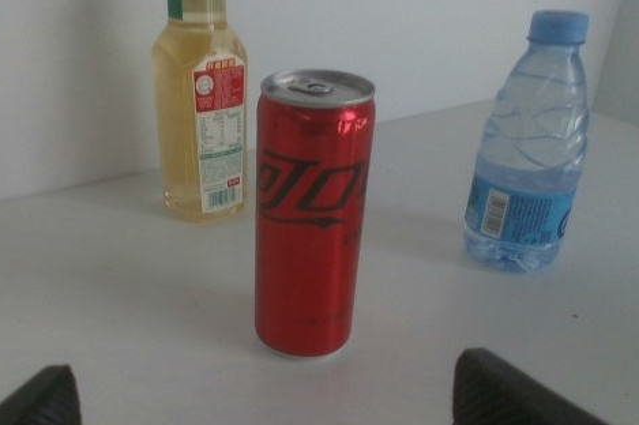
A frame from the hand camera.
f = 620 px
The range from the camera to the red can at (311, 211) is 29.3 centimeters.
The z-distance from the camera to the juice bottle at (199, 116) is 44.5 centimeters.
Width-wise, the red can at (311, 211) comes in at 5.4 centimeters.
